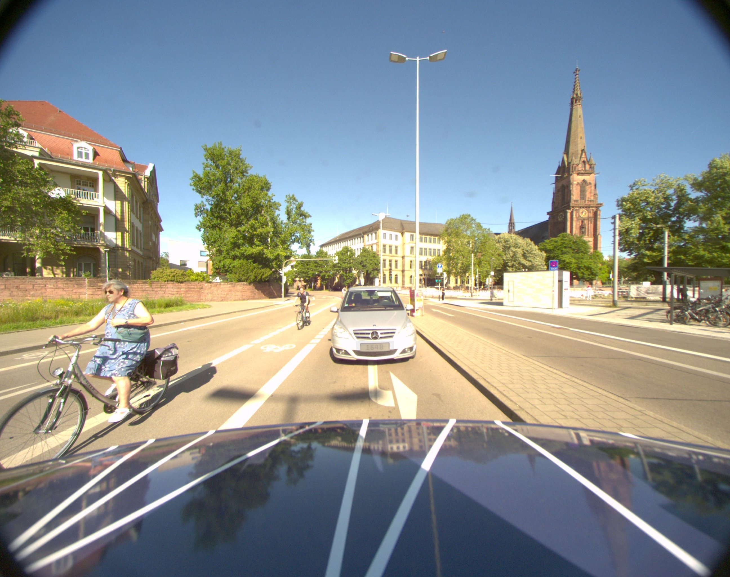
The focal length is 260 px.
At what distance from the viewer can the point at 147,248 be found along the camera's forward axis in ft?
134

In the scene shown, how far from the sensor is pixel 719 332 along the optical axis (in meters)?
9.88

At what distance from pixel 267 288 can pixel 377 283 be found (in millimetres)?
37618

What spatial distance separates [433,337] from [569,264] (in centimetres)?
9223

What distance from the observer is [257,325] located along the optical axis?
12293mm

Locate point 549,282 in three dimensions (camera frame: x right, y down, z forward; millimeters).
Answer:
(13300, -637, 18679)

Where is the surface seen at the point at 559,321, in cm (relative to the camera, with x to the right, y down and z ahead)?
(953, 146, 1264)

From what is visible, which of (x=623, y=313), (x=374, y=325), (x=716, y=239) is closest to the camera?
(x=374, y=325)

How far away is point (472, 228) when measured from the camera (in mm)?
64454

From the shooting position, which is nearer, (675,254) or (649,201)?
(675,254)

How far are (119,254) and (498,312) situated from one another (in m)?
41.1

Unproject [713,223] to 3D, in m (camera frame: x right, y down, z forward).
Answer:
(46.25, -9.03, 34.13)

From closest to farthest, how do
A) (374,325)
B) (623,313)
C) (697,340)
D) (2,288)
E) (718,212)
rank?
(374,325) < (697,340) < (623,313) < (2,288) < (718,212)

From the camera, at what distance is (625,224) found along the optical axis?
42.6 m

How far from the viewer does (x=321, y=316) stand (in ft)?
50.7

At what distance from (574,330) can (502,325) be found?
252 centimetres

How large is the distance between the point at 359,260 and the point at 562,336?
62.9 m

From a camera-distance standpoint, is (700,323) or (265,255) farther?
(265,255)

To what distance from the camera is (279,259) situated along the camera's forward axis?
120 feet

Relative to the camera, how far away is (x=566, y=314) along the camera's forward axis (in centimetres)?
1556

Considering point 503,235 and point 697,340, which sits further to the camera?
point 503,235

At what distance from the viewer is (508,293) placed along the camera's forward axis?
21.1m

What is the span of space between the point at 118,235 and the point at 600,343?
44032mm
